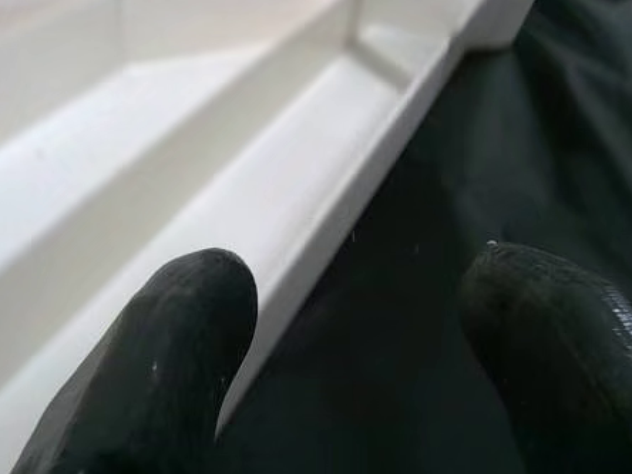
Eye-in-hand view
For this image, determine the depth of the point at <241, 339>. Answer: 9.0 cm
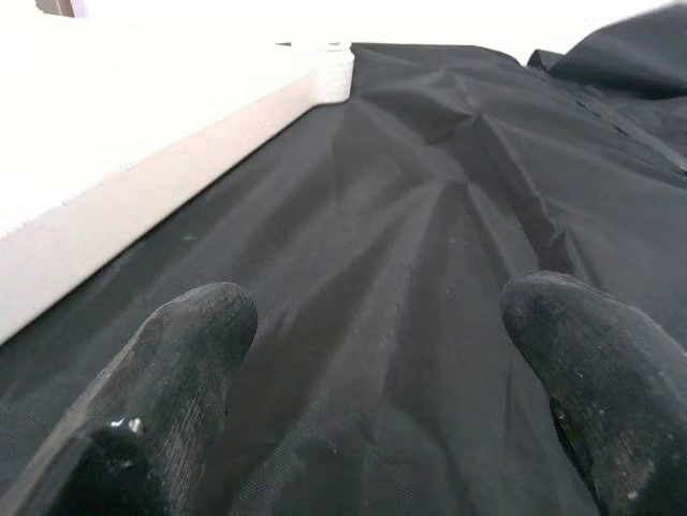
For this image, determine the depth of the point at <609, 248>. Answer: 19.2 cm
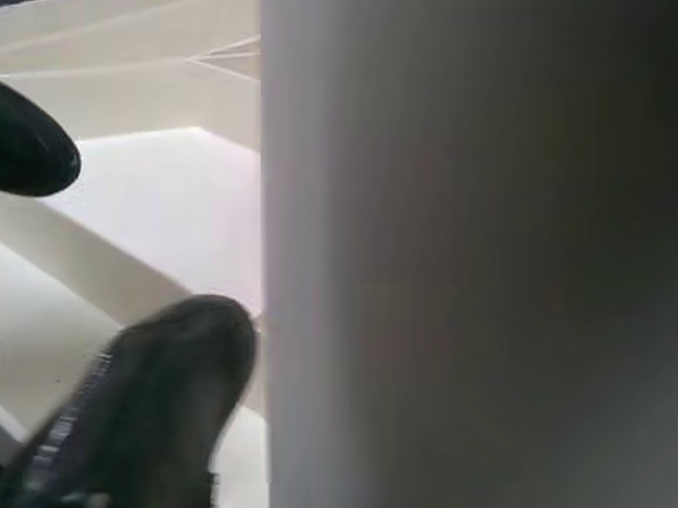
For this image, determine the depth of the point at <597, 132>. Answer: 4.9 cm
